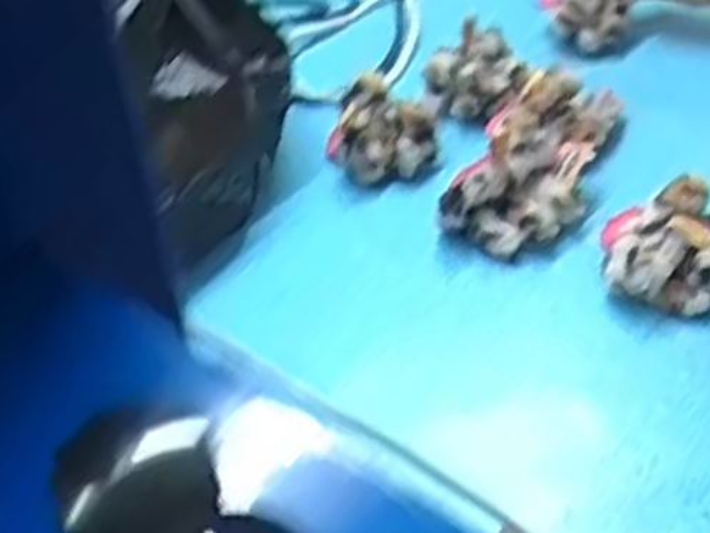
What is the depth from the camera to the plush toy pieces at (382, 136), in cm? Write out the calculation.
Edges: (374, 71), (374, 186)
Physical span parallel to the image plane: about 8.6 cm
Apparent span = 186 - 71 = 115 px
Focal length: about 1010 px
Distance from the camera = focal length * physical span / apparent span = 1010 * 8.6 / 115 = 75.5 cm
